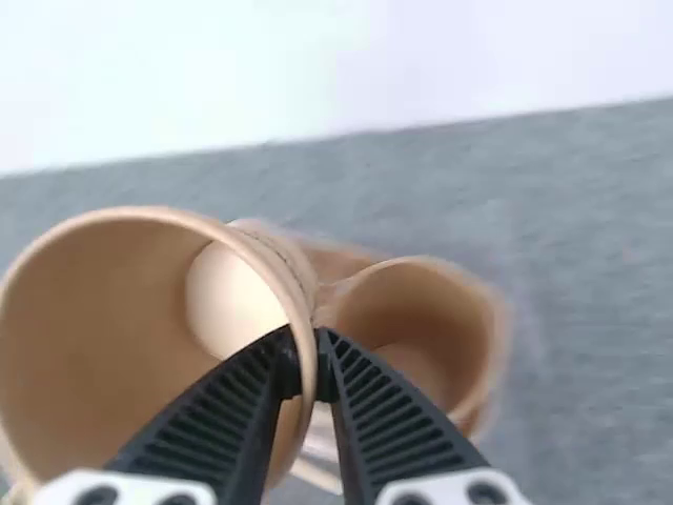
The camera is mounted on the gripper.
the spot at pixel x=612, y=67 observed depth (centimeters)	44.4
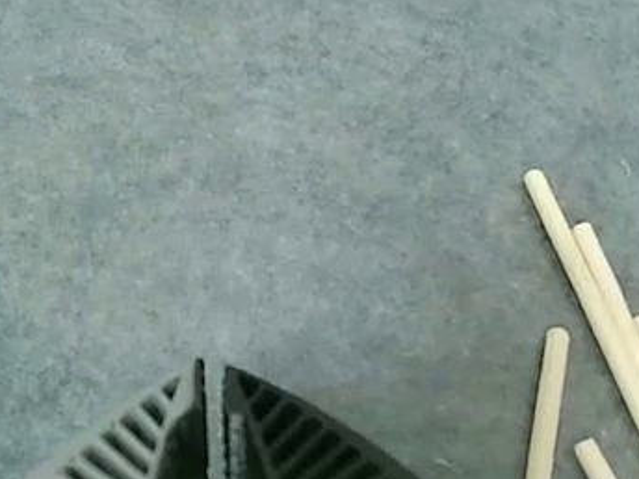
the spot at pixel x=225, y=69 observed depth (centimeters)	19.1
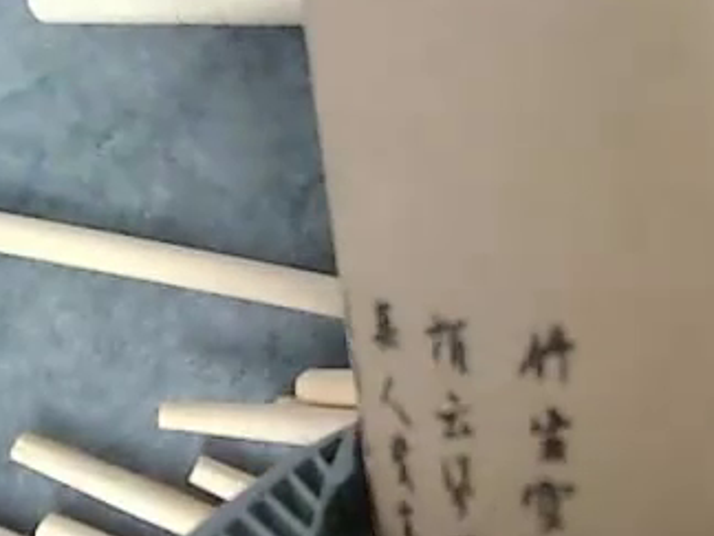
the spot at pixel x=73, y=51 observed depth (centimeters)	13.2
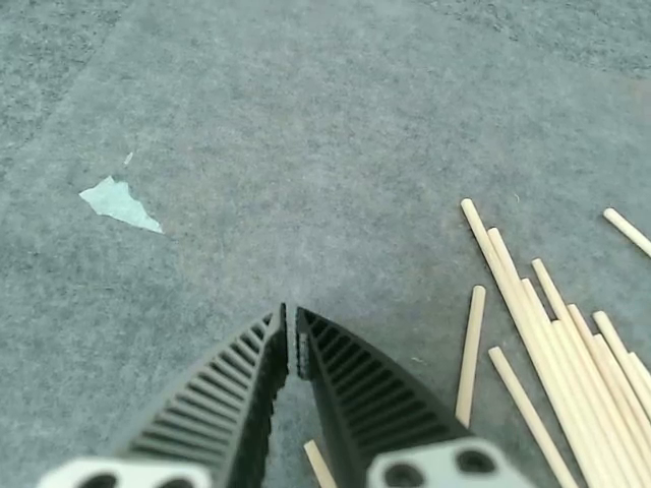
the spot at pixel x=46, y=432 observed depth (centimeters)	14.3
